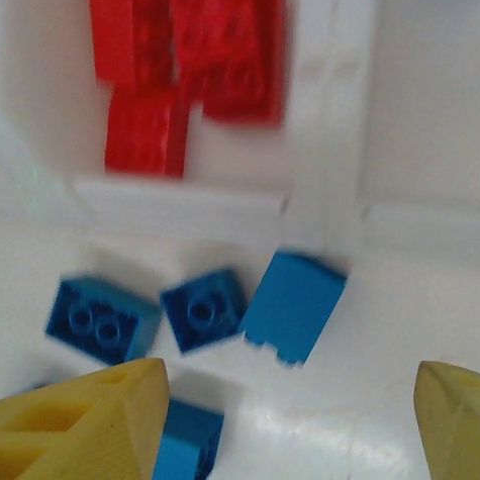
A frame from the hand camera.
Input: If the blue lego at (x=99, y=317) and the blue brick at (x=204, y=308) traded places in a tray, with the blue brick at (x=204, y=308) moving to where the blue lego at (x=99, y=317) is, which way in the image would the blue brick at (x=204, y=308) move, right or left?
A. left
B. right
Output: A
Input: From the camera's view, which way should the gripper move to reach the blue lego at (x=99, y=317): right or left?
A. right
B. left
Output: B
